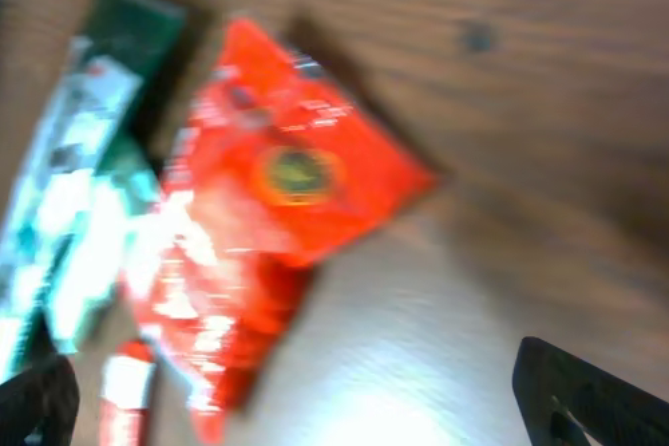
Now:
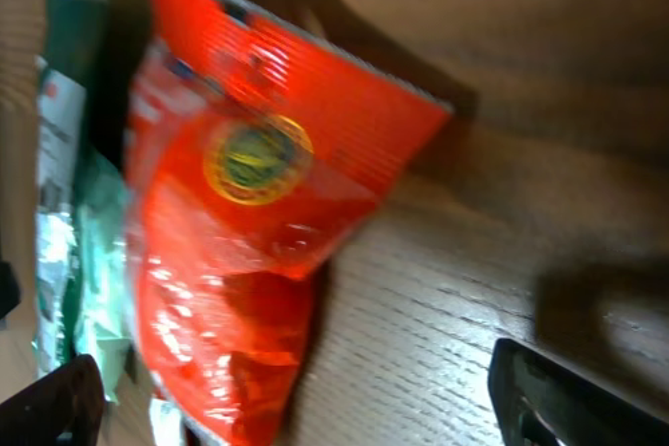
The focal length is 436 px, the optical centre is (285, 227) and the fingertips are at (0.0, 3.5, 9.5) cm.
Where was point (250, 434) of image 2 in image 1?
[228, 383]
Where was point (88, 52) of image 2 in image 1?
[154, 55]
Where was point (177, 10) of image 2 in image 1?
[254, 54]
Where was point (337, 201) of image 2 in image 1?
[351, 217]
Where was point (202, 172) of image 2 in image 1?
[256, 173]
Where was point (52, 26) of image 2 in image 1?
[101, 16]
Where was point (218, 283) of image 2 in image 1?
[246, 256]
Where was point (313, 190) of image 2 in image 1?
[336, 206]
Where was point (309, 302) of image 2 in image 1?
[295, 289]
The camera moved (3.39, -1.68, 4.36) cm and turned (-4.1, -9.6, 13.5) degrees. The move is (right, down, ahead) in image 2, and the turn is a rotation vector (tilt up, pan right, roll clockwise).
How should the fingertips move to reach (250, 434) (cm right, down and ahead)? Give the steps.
Same point in image 1: (228, 383)
Lens distortion: small
Corrected for the turn = (228, 383) rotated by (4.1, 9.6, -13.5) degrees = (335, 349)
Parallax in x = 335 - 250 = 85 px
Pixels from centre = 335 - 285 = 50 px
Depth = (focal length * move right - pixels from centre * move ahead) / parallax = (436 * 3.39 - 50 * 4.36) / 85 = (1478.04 - 218) / 85 = 1260.04 / 85 = 14.8 cm
Right of the camera = (x - centre x) * depth / focal length = (250 - 285) * 14.8 / 436 = -1.2 cm
Down from the camera = (y - centre y) * depth / focal length = (434 - 227) * 14.8 / 436 = 7.0 cm
Offset = (right, down, depth) - fingertips = (-1.2, 7.0, 14.8) - (0.0, 3.5, 9.5) = (-1.2, 3.5, 5.3) cm
Between the fingers? no
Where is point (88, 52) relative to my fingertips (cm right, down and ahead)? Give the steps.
Same point in image 1: (154, 55)
Lens distortion: small
Corrected for the turn = (154, 55) rotated by (4.1, 9.6, -13.5) degrees = (188, 53)
Parallax in x = 188 - 88 = 100 px
Pixels from centre = 188 - 285 = -97 px
Depth = (focal length * move right - pixels from centre * move ahead) / parallax = (436 * 3.39 - (-97) * 4.36) / 100 = (1478.04 - (-422.92)) / 100 = 1900.96 / 100 = 19.0 cm
Right of the camera = (x - centre x) * depth / focal length = (88 - 285) * 19.0 / 436 = -8.6 cm
Down from the camera = (y - centre y) * depth / focal length = (52 - 227) * 19.0 / 436 = -7.6 cm
Offset = (right, down, depth) - fingertips = (-8.6, -7.6, 19.0) - (0.0, 3.5, 9.5) = (-8.6, -11.1, 9.5) cm
Between the fingers? no
